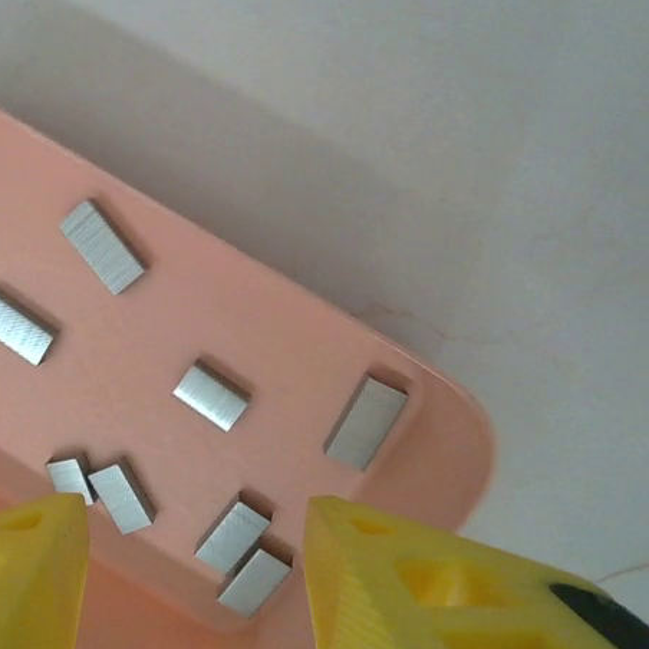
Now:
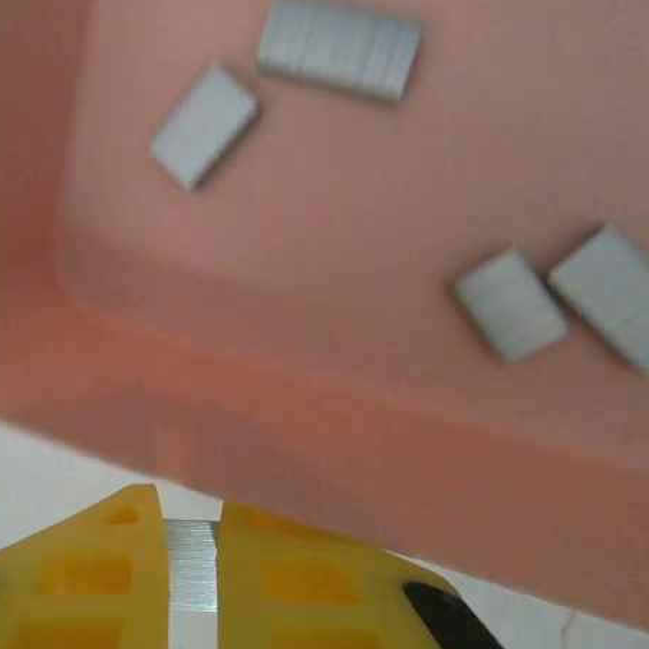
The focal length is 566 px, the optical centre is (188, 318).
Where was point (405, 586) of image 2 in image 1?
on the gripper
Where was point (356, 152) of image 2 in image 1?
[17, 380]
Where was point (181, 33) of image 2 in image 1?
out of view
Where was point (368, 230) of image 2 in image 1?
[16, 420]
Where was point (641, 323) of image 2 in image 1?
[125, 511]
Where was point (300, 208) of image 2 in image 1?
out of view
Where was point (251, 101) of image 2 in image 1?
out of view
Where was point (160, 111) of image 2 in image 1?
out of view
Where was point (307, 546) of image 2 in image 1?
on the gripper
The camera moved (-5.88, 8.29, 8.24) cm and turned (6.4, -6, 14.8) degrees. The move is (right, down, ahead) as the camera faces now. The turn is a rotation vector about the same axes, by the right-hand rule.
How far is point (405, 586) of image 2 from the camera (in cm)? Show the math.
In image 1: it moves with the camera, so can't triangulate
Estimated depth ≈ 6.3 cm
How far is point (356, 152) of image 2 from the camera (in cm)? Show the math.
In image 1: (17, 380)
Lens distortion: small
Without the rotation = (17, 380) rotated by (-6.4, 6, -14.8) degrees = (106, 476)
Shift in y = 476 − 152 = 324 px
Pixels from centre = 476 − 318 = 158 px
Depth = (focal length × move down − pixels from centre × move ahead) ÷ shift = (566 × 8.29 − 158 × 8.24) ÷ 324 = (4692.14 − 1301.92) ÷ 324 = 3390.22 ÷ 324 = 10.5 cm
